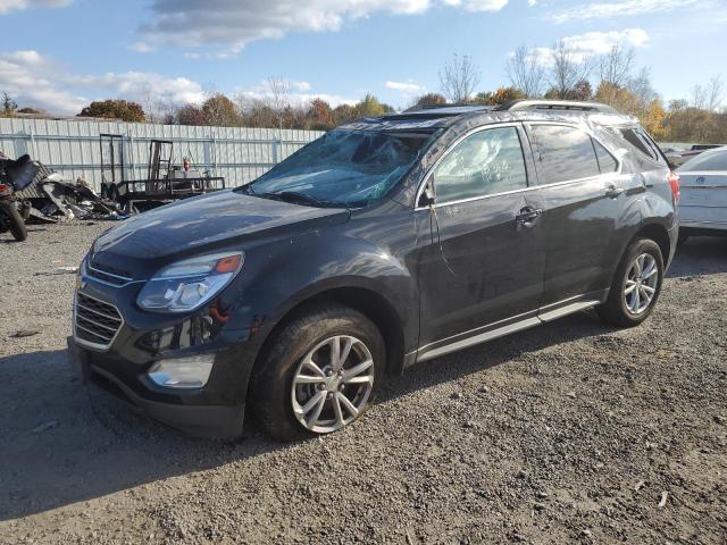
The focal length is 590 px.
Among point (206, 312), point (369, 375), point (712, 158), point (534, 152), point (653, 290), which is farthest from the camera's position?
point (712, 158)

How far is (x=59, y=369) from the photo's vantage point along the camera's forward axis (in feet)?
14.0

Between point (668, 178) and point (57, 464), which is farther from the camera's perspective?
point (668, 178)

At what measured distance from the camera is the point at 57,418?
11.7 ft

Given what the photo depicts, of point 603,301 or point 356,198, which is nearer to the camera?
point 356,198

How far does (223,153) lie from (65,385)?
21.7 m

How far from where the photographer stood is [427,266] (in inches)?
140

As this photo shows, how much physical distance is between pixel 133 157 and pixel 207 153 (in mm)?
3541

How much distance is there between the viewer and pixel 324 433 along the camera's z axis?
3357 mm

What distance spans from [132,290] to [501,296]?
2342 mm

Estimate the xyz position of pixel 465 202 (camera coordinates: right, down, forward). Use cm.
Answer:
(66, -45, 378)

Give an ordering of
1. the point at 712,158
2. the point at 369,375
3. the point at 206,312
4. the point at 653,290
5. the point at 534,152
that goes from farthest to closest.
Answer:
1. the point at 712,158
2. the point at 653,290
3. the point at 534,152
4. the point at 369,375
5. the point at 206,312

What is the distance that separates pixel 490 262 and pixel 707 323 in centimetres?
287

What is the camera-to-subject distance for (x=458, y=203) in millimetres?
3746

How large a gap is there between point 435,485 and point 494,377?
1456mm

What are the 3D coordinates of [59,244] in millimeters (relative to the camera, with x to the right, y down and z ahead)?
(-5298, -485, 10219)

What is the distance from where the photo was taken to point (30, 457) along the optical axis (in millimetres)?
3158

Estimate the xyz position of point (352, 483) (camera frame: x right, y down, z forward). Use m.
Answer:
(-0.05, 1.06, 2.95)

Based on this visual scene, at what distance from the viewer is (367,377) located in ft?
11.3

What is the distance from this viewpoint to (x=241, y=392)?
3016mm

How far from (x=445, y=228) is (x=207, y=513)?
2.08m

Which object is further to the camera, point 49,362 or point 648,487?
point 49,362

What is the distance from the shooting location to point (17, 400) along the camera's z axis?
12.4ft
